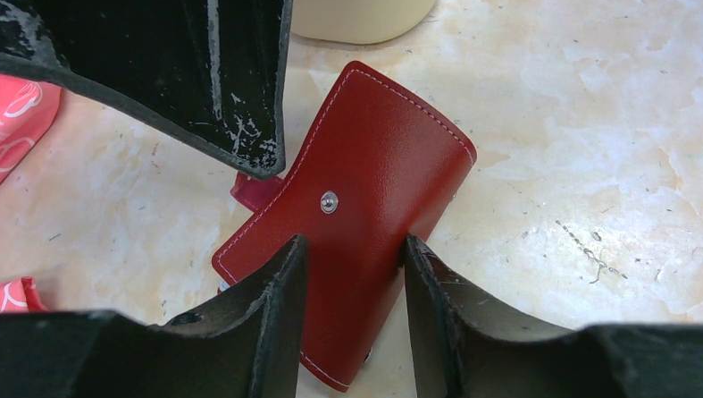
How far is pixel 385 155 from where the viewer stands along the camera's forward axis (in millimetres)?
147

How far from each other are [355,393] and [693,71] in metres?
0.20

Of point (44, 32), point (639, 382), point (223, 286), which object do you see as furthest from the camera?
point (223, 286)

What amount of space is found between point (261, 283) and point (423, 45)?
0.16 metres

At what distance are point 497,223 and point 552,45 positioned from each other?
9.8 centimetres

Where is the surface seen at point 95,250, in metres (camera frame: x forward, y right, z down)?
(0.206, -0.137, 0.028)

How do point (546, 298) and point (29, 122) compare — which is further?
point (29, 122)

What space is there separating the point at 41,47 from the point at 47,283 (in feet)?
0.60

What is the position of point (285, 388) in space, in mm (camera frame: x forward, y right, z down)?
(92, -16, 45)

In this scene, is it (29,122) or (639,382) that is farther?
(29,122)

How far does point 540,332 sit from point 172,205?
0.19m

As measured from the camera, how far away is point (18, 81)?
24.3 cm

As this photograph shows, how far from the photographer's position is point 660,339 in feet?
0.10

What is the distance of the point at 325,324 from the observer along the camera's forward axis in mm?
145

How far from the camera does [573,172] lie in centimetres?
16.5

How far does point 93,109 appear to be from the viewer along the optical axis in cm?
24.4

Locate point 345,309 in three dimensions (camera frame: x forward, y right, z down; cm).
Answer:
(14.4, -0.2, 4.1)

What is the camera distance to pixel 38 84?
0.23 metres

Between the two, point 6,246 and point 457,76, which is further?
point 6,246

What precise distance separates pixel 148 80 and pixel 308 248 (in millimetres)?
77

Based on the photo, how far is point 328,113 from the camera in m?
0.15

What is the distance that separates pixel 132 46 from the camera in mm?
91

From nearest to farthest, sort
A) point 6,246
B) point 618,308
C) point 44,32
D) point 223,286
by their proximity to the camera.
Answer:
point 44,32 → point 618,308 → point 223,286 → point 6,246
